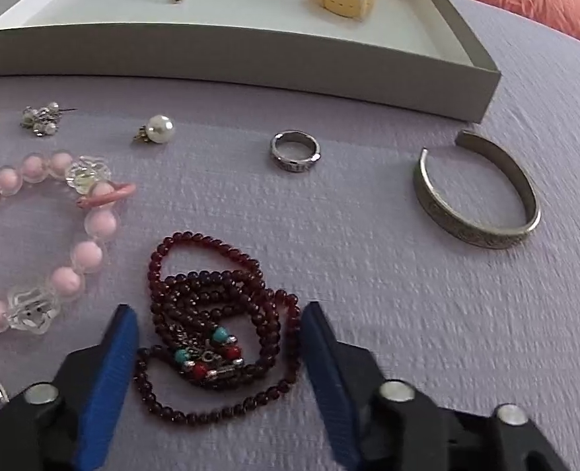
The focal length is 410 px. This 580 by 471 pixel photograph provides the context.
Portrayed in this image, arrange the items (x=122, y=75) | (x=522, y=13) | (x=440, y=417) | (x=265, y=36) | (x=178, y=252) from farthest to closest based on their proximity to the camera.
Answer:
1. (x=522, y=13)
2. (x=122, y=75)
3. (x=265, y=36)
4. (x=178, y=252)
5. (x=440, y=417)

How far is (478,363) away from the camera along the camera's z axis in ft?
0.419

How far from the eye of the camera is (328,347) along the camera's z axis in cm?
9.9

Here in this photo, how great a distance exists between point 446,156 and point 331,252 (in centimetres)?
8.6

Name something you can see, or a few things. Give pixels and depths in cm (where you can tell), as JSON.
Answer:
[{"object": "dark red bead necklace", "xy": [193, 286]}, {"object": "silver ring", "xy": [292, 150]}, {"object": "grey tray", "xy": [220, 55], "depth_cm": 18.3}, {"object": "pearl stud", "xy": [159, 127], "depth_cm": 16.2}, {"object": "silver cuff", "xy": [471, 234], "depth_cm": 15.6}, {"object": "cluster earring", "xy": [41, 115], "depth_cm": 16.5}]

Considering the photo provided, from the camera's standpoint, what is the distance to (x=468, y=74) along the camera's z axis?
18.1 cm

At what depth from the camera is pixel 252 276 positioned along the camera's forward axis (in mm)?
135

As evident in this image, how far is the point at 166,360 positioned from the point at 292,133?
0.109 meters

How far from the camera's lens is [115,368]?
9.0 centimetres

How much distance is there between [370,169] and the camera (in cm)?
17.5

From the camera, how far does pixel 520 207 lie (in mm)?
175

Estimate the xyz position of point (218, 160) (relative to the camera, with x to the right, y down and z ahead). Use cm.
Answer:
(-3.0, -3.2, 16.7)

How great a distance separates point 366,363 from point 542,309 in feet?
0.328

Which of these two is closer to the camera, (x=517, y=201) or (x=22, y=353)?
(x=22, y=353)

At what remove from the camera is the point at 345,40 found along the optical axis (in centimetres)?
17.3

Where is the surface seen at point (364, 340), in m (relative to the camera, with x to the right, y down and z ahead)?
(0.025, 0.034, 0.129)

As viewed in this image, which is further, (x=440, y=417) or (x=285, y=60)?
(x=285, y=60)

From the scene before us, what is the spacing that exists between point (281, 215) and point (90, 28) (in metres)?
0.135
